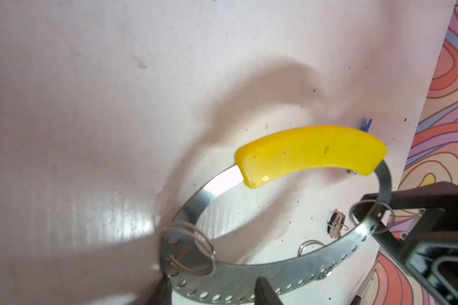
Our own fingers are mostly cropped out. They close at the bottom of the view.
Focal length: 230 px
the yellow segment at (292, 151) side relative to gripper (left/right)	right
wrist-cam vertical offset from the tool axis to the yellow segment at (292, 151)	up by 5.2 centimeters
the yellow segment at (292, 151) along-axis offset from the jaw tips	1.8 centimeters
